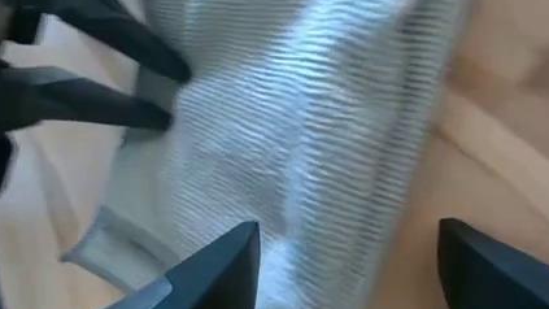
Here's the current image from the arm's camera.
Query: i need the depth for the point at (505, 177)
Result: About 3.7 inches.
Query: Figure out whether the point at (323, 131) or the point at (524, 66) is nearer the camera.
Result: The point at (524, 66).
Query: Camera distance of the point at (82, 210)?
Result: About 9.5 inches.
